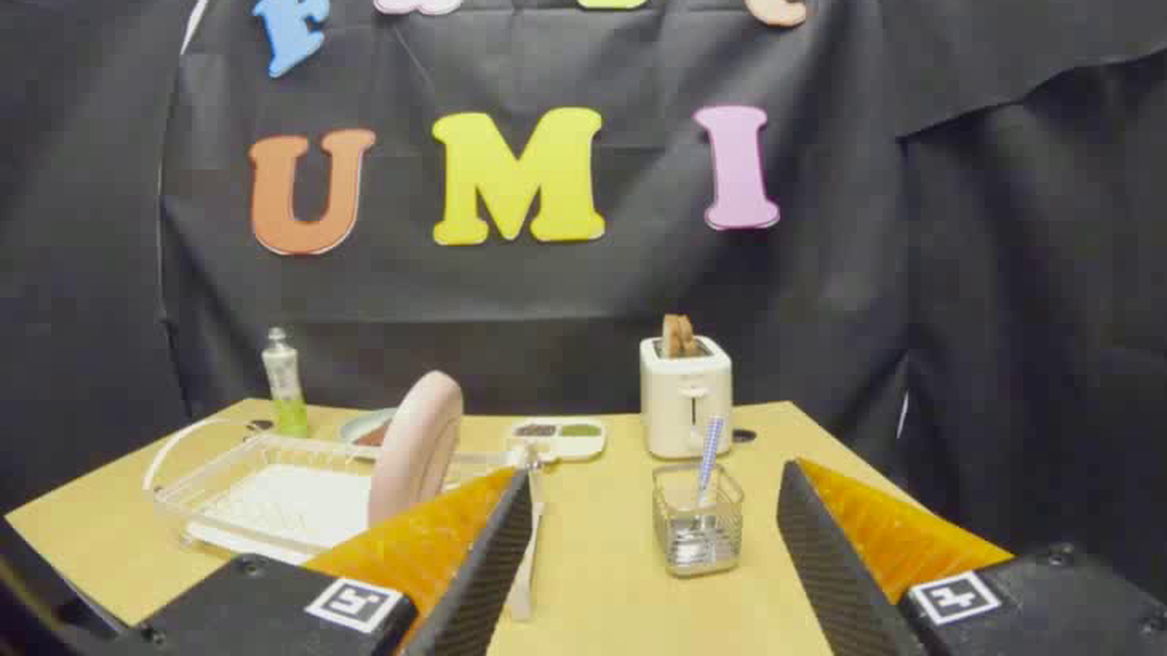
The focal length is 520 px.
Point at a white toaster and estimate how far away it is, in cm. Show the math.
Location: (685, 384)
Opposite edges: (641, 399), (730, 396)
Span in the image = sqrt((730 - 641)**2 + (399 - 396)**2) = 89 px
Actual span ~ 12.2 cm
Depth = focal length * actual span / span in the image = 520 * 12.2 / 89 = 71.3 cm
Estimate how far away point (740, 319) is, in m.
1.040
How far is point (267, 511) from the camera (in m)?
0.398
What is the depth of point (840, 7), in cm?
106.0
